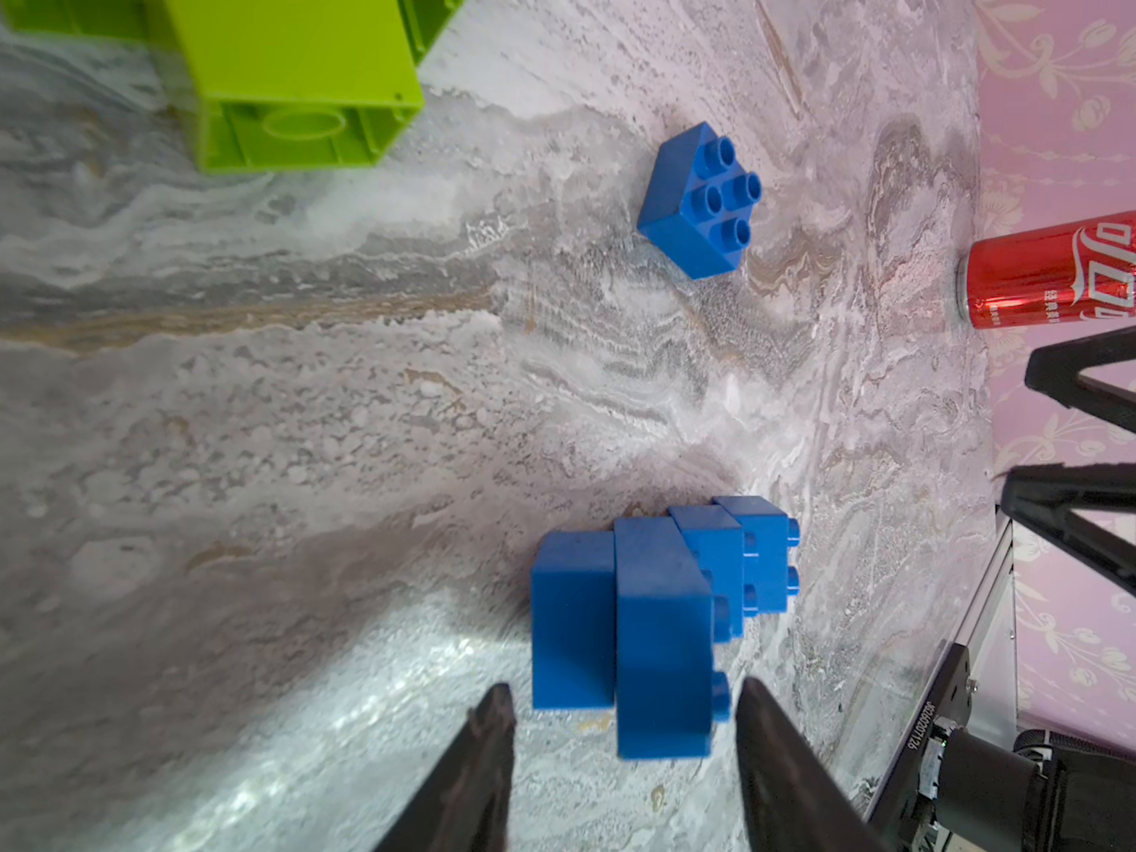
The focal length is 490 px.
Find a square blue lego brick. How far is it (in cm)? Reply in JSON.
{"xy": [703, 197], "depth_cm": 14.6}
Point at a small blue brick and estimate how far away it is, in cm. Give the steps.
Position in the image: (674, 695)
Endpoints: (617, 638), (711, 637)
Span in pixels = √((711 - 617)² + (638 - 637)²) = 94 px
Physical span ≈ 1.9 cm
Distance from the camera = focal length × physical span / span in pixels = 490 × 1.9 / 94 = 9.9 cm
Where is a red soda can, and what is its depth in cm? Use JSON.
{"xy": [1089, 269], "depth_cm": 32.4}
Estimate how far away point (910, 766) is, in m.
0.340
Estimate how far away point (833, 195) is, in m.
0.249
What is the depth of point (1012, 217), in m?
0.469
